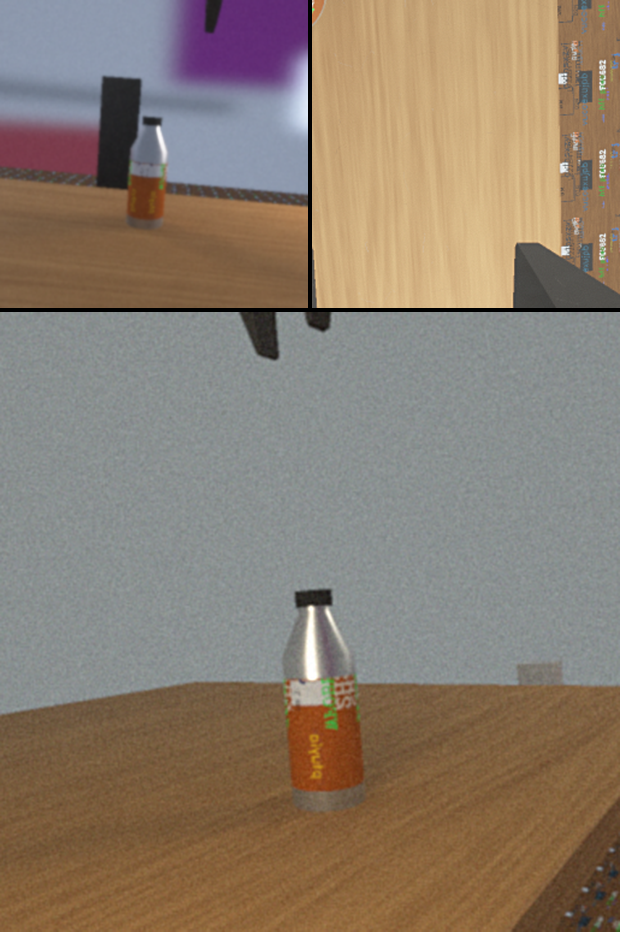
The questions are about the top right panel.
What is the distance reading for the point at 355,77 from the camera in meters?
0.423

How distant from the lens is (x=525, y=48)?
0.436 metres

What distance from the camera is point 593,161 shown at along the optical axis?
57.39 inches

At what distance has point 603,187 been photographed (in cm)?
147.4

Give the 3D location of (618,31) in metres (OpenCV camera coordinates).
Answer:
(0.341, -0.274, 1.404)

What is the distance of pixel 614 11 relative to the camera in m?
1.394

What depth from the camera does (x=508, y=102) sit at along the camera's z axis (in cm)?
44.2

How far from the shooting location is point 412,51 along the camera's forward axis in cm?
42.5

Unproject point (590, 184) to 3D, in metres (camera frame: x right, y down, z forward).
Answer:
(0.295, 0.074, 1.468)

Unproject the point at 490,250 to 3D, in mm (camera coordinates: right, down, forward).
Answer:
(19, 74, 463)

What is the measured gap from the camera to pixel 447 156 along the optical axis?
44.4 cm

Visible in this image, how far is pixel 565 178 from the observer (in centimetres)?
145.6
